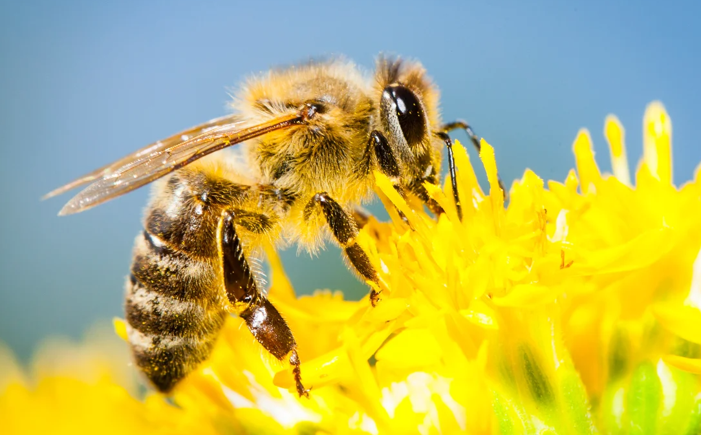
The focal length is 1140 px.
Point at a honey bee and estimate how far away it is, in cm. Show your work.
Position in the image: (266, 200)
Edges: (125, 309), (423, 74)
Apparent size = sqrt((423 - 125)^2 + (309 - 74)^2) = 380 px
Physical size: about 1.1 cm
Depth = focal length * physical size / apparent size = 1140 * 1.1 / 380 = 3.3 cm
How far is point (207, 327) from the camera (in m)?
0.035
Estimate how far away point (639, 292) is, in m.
0.032
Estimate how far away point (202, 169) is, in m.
0.035
